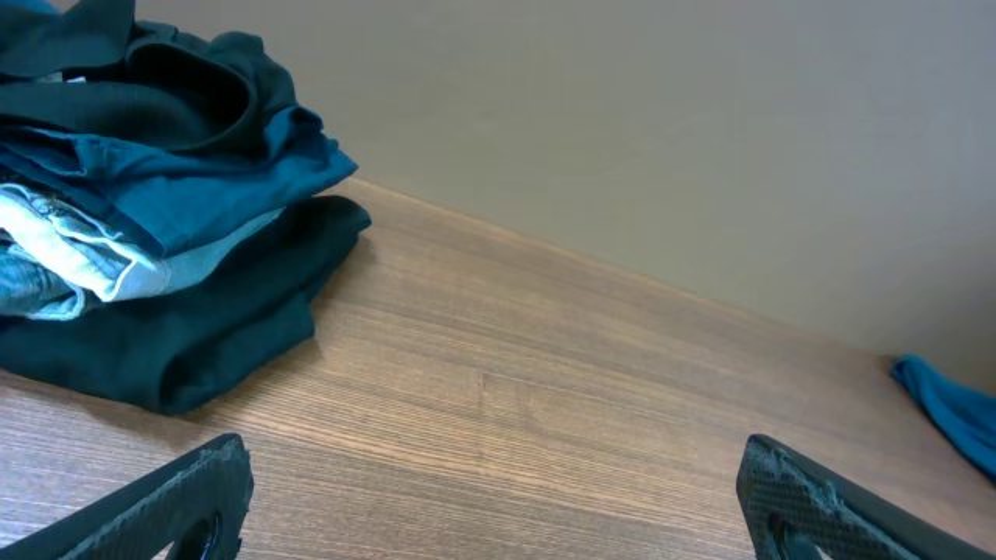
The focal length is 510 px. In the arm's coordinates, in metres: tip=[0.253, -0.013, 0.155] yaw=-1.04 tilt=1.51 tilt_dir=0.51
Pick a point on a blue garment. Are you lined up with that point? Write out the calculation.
Blue garment: at (175, 199)
Where the gripper would land if lowered straight down: below the picture
Gap right in the picture ≈ -0.150 m
Gap up in the picture ≈ 0.181 m
Picture right, in the arm's axes = (cos(yaw), sin(yaw)) = (cos(-1.04), sin(-1.04)) = (0.506, -0.862)
Picture up, in the arm's axes = (-sin(yaw), cos(yaw)) = (0.862, 0.506)
Move = gap right · picture right + gap up · picture up = -0.150 · (0.506, -0.862) + 0.181 · (0.862, 0.506) = (0.080, 0.221) m
Goal = tip + move = (0.253, -0.013) + (0.080, 0.221) = (0.333, 0.208) m
Length of the move = √(0.080² + 0.221²) = 0.235 m
Lined up (within 0.02 m)? 0.235 ≥ 0.02, so no
